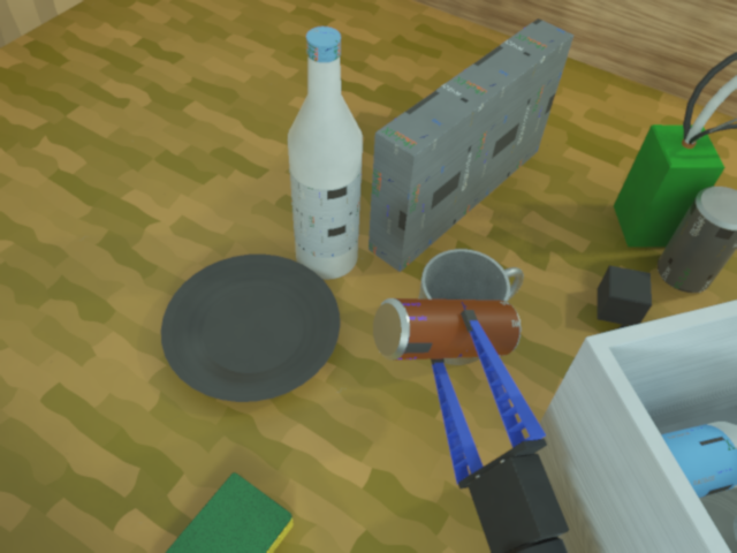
Q1. For pixel <494, 550> and the block located at <624, 296>, which is farther from the camera?
[A] the block located at <624, 296>
[B] pixel <494, 550>
A1. A

Q2. For the can located at <441, 327> and the plate located at <250, 327>, which is farther from the camera?
[A] the plate
[B] the can
A2. A

Q3. For pixel <385, 233> and pixel <487, 44>, which is farther from the camera?
[A] pixel <487, 44>
[B] pixel <385, 233>
A3. A

